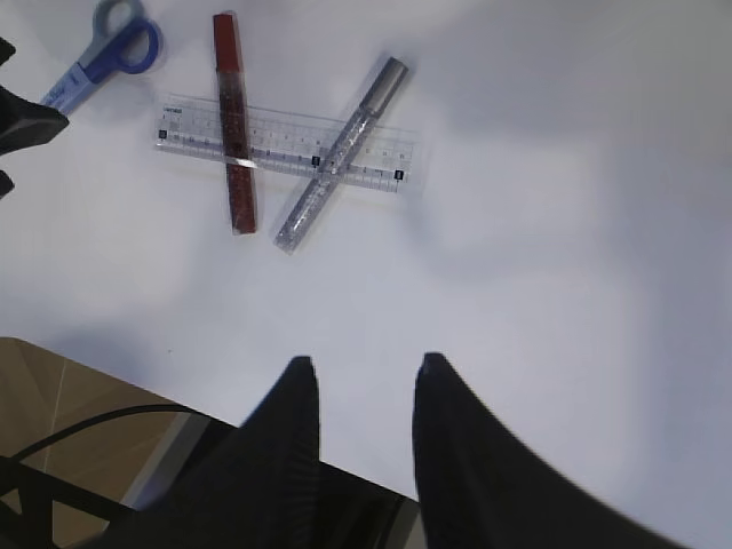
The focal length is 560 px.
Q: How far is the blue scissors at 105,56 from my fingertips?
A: Close to 322 mm.
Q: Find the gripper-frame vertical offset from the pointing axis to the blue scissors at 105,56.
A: The gripper should go 39 mm up.
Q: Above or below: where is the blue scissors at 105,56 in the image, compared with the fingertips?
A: In the image, the blue scissors at 105,56 is above the fingertips.
